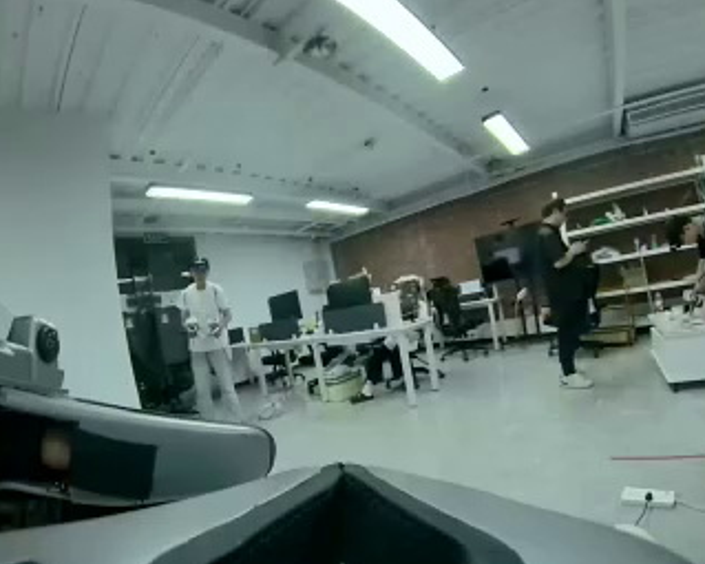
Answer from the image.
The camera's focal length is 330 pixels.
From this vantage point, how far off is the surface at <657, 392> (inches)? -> 71.6
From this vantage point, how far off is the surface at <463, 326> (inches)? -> 174.3
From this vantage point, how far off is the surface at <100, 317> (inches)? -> 78.2
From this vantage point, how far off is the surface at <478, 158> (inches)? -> 170.7
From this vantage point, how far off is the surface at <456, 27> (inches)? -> 83.7
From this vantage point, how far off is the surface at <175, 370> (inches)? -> 171.1
